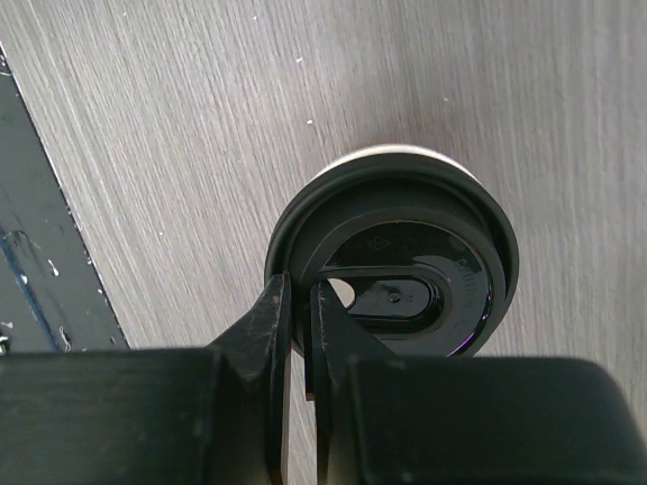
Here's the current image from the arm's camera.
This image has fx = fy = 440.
Which one is closer to the lens, the point at (242, 216) or the point at (565, 39), in this image? The point at (565, 39).
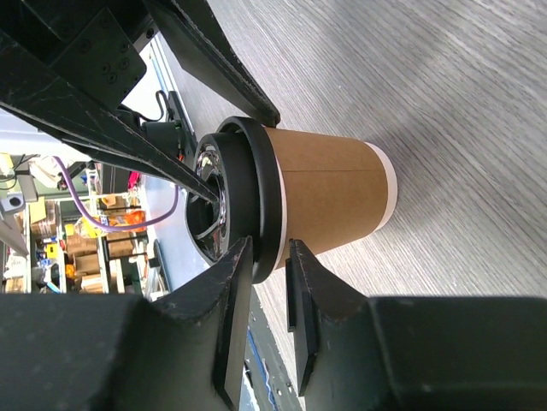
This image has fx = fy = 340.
Which one is closer to the lens, the point at (209, 218) or the point at (108, 283), in this image? The point at (209, 218).
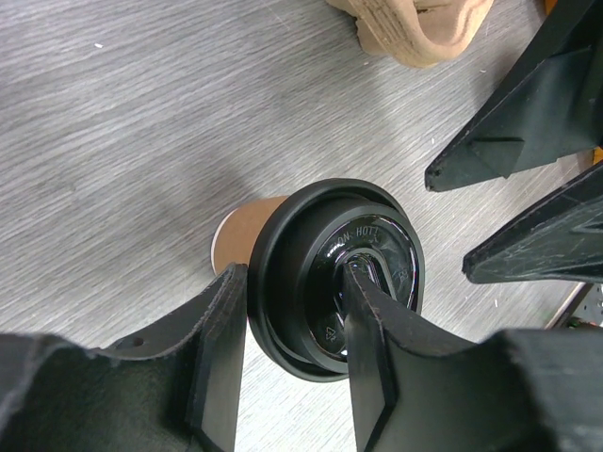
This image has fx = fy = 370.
Which one is closer to the lens, the point at (279, 157) or the point at (580, 234), in this image? The point at (580, 234).
